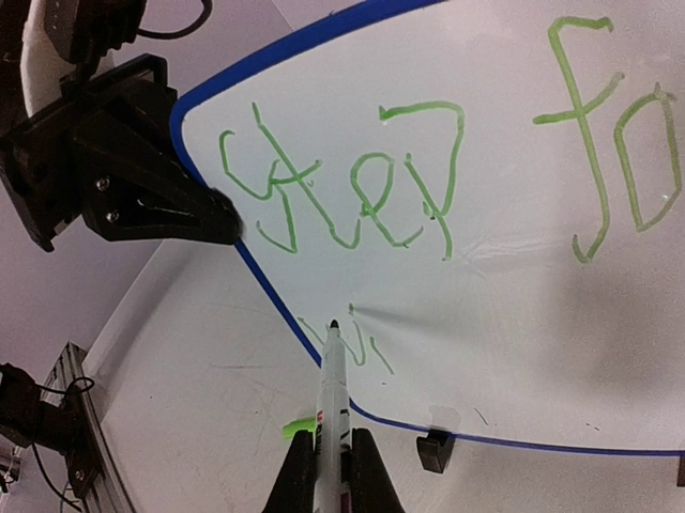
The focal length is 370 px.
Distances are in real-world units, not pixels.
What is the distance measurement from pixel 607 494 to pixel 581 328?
13.6 centimetres

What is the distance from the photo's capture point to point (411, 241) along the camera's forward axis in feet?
0.370

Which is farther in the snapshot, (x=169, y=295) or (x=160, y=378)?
(x=169, y=295)

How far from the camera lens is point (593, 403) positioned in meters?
0.123

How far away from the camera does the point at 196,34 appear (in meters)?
0.554

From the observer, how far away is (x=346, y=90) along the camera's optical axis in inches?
3.47

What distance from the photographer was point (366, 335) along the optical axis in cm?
15.9

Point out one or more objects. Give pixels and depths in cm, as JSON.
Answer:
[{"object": "white marker", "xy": [332, 395], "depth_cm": 10.8}]

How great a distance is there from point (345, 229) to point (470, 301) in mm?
49

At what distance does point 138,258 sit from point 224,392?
0.382 m

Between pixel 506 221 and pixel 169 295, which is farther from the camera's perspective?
pixel 169 295

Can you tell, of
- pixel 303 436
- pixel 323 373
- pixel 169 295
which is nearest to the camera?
pixel 303 436

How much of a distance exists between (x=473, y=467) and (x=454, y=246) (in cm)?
16.5

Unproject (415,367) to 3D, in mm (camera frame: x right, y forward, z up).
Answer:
(37, 159, -49)

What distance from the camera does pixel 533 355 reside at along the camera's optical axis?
0.121m

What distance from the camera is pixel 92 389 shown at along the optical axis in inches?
18.22

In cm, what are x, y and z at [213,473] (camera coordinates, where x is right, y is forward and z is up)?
(-10.8, 27.9, -19.3)

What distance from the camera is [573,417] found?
0.443 feet
